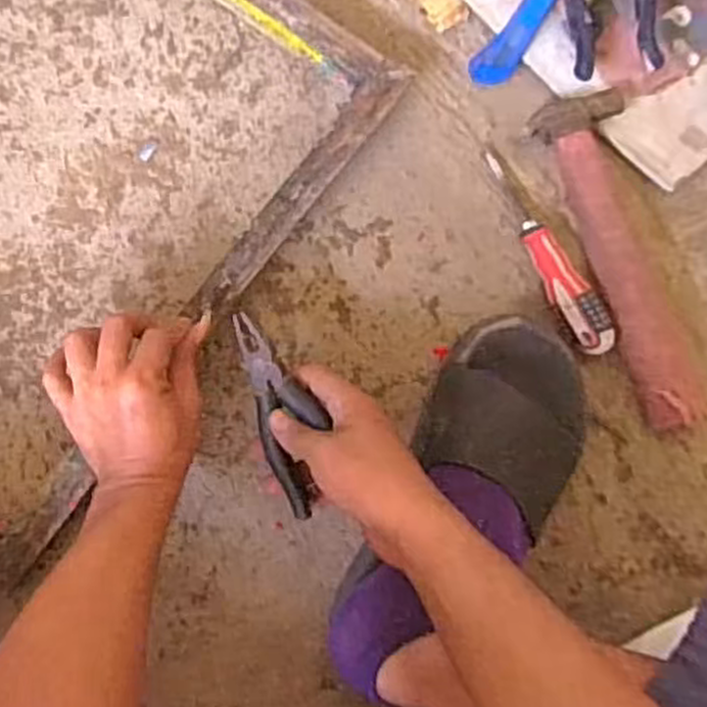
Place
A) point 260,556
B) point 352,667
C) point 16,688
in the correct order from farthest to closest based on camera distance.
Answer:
point 260,556 → point 352,667 → point 16,688

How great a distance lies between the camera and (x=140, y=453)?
50.9cm

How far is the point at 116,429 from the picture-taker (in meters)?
0.518

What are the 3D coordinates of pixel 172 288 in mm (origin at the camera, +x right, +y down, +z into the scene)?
(-149, -53, 617)

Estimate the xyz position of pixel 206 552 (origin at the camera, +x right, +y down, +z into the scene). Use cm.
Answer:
(-11.9, 15.0, 61.5)

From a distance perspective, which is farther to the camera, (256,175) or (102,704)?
(256,175)

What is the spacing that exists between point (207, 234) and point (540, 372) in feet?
0.867

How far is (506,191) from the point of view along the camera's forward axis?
0.674m

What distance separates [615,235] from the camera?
0.660 m

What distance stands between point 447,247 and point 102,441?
316 millimetres

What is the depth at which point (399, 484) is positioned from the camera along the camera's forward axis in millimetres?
493

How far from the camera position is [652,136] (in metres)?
0.688

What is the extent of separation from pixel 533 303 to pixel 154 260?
29.8 cm

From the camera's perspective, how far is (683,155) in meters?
0.690

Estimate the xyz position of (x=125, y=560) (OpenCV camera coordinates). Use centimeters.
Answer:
(-14.0, 12.4, 47.1)

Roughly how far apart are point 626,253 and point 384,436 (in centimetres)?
26.0

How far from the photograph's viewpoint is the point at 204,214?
624 mm

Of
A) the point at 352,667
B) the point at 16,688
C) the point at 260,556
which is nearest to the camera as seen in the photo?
the point at 16,688

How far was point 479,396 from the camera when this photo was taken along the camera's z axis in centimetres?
61.2

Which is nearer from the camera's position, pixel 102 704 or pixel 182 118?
pixel 102 704

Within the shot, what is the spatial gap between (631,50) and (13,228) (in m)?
0.516

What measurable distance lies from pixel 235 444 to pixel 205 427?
27mm
